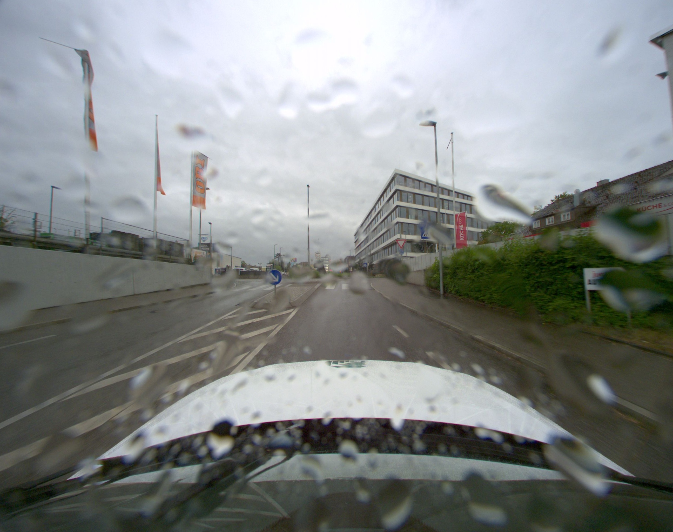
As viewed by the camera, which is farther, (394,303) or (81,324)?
(394,303)

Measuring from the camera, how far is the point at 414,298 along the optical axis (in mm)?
10794

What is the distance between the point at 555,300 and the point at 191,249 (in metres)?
20.1

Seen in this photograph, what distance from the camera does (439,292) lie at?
11.8m

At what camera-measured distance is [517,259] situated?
22.8ft

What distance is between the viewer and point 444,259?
11872mm

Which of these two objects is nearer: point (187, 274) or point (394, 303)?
point (394, 303)

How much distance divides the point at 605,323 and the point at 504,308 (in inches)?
87.0

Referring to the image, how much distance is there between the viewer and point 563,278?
5.61 meters

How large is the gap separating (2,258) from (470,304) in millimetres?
14483

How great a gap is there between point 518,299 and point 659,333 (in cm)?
248

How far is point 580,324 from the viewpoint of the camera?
521cm

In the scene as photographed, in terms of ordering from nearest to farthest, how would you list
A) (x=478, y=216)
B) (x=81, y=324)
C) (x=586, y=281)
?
(x=586, y=281) → (x=81, y=324) → (x=478, y=216)

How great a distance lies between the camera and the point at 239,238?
9.31m

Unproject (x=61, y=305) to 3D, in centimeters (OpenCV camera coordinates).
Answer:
(-985, 140, 886)

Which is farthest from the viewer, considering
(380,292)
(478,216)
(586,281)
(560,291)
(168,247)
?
(478,216)

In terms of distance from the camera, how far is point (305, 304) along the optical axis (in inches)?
383

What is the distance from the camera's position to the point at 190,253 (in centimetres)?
1806

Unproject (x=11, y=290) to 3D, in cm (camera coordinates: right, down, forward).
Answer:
(-985, 76, 752)

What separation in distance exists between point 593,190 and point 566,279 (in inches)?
1412

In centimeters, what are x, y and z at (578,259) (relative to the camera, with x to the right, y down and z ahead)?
(514, -11, 545)

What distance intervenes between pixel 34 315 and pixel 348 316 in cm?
900

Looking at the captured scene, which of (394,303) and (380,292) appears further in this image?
(380,292)
